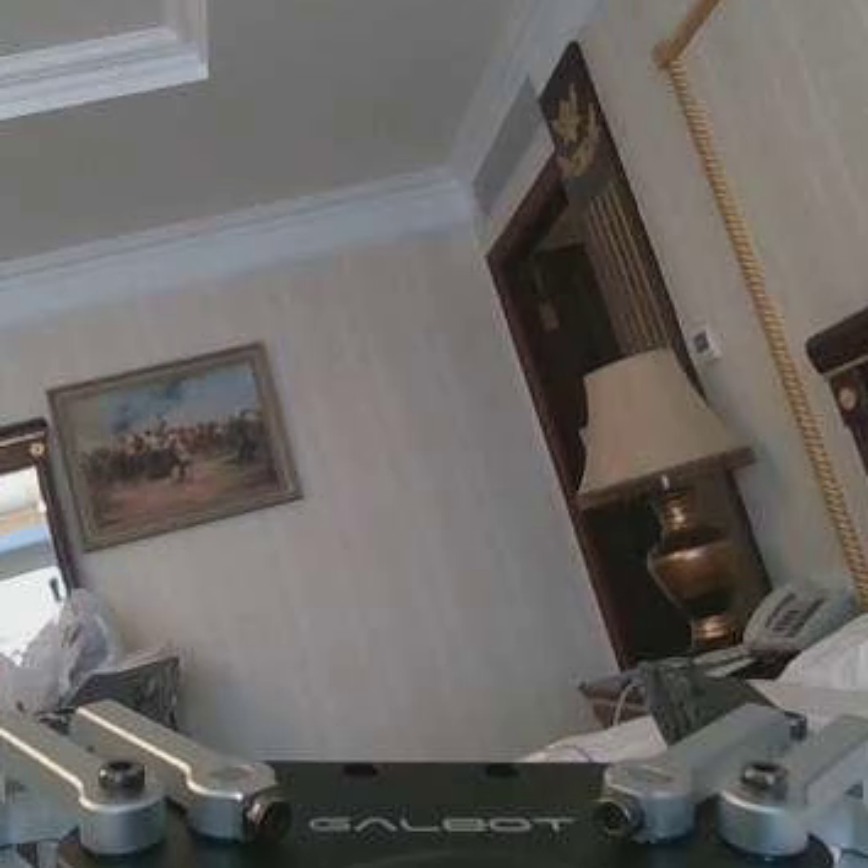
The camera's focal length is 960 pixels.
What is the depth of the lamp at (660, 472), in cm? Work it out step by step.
Real size ≈ 58.5 cm
Edge pixels: (586, 377), (737, 570)
Size in the image = sqrt((737 - 586)^2 + (570 - 377)^2) = 245 px
Distance from the camera = focal length * real size / size in the image = 960 * 58.5 / 245 = 229.2 cm
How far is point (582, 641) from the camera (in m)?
3.551
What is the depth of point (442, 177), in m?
3.814
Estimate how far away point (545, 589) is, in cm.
357.3
